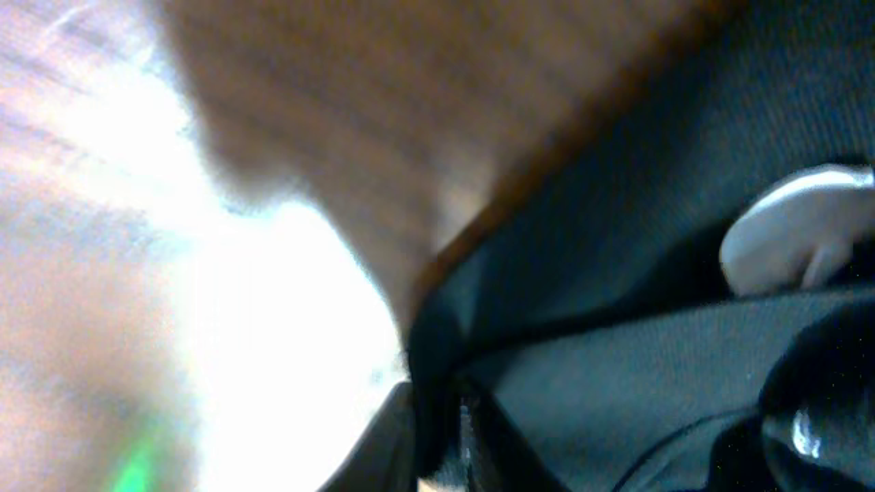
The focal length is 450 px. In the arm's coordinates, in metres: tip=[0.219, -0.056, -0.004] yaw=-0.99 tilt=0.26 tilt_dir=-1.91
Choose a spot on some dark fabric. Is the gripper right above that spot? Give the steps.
Dark fabric: at (758, 111)
Spot straight below the gripper: (435, 390)
Error right in the image: about 0.052 m
Error up in the image: about 0.061 m
Image right, in the arm's axes = (cos(yaw), sin(yaw)) = (cos(-0.99), sin(-0.99)) = (0.549, -0.836)
Image up, in the arm's axes = (-sin(yaw), cos(yaw)) = (0.836, 0.549)
Move = error right * image right + error up * image up = 0.052 * (0.549, -0.836) + 0.061 * (0.836, 0.549) = (0.080, -0.010) m
Target = tip + move = (0.219, -0.056) + (0.080, -0.010) = (0.299, -0.066) m
Length of the move = sqrt(0.080^2 + (-0.010)^2) = 0.081 m
Lined up (within 0.02 m)? 0.081 >= 0.02, so no
